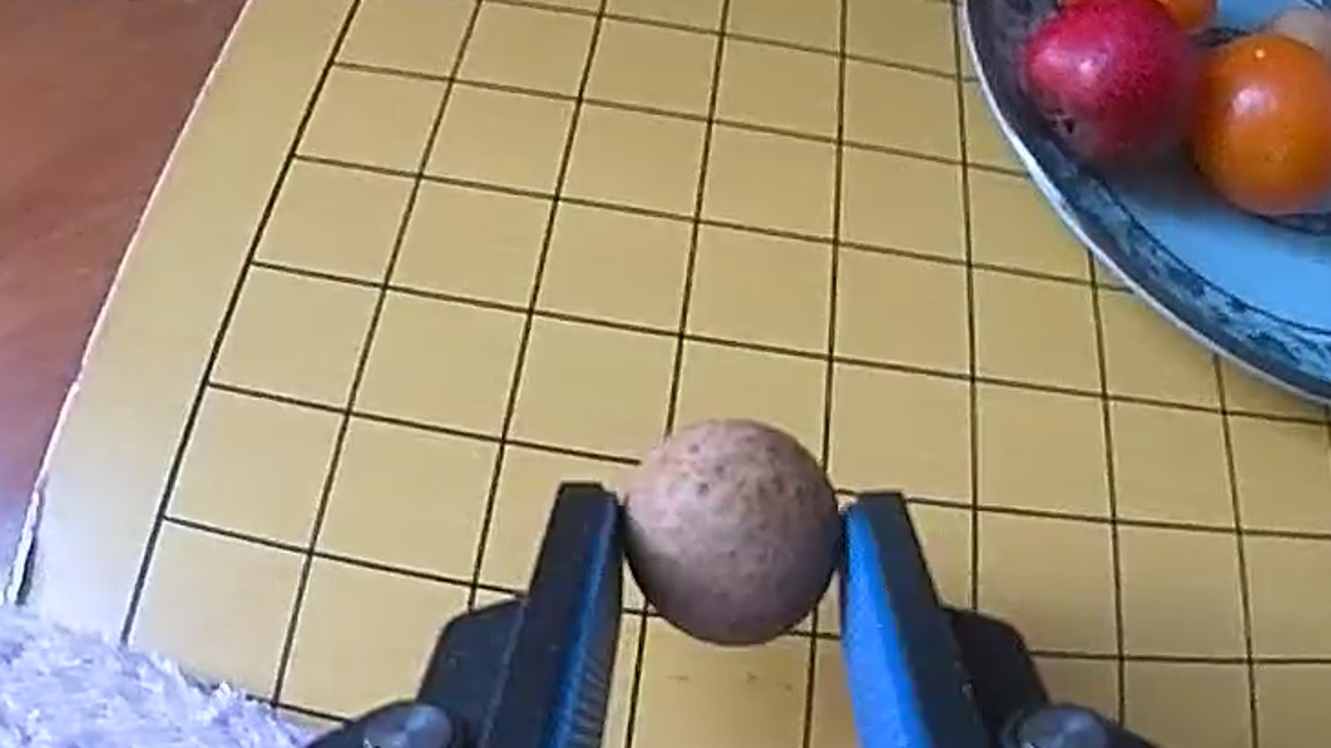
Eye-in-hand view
**To place the dark fruit at (1114,70) at the small brown speckled fruit at (729,515), which direction across the image would it travel, left or right?**
Left.

**Is the width of the small brown speckled fruit at (729,515) greater than 0.045 m?**
No.

**i need to know: does the small brown speckled fruit at (729,515) go farther from the camera or closer to the camera when it's moved to the dark fruit at (1114,70)?**
Farther.

**From the dark fruit at (1114,70), is the small brown speckled fruit at (729,515) down or up in the frame?**
Down.

